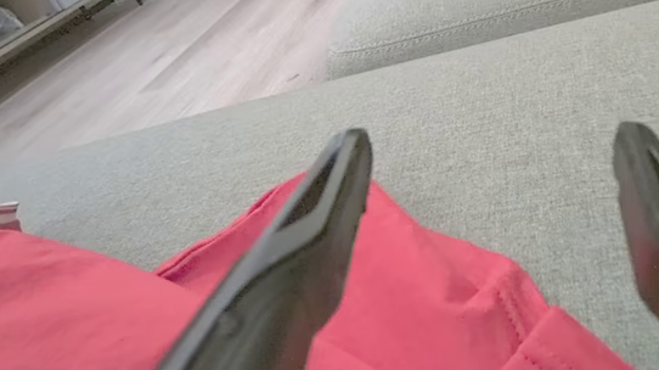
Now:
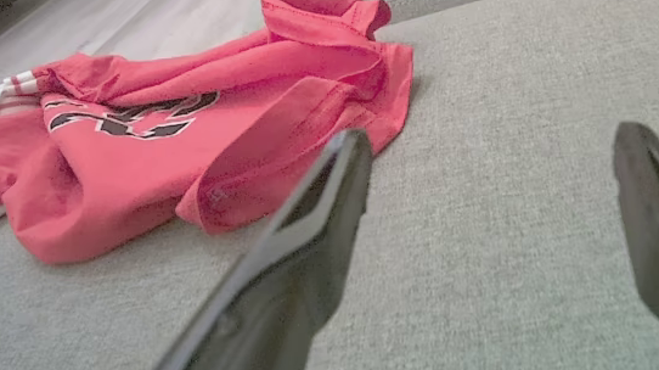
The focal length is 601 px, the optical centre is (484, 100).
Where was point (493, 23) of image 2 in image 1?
[576, 46]
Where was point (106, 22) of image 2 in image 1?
[179, 37]
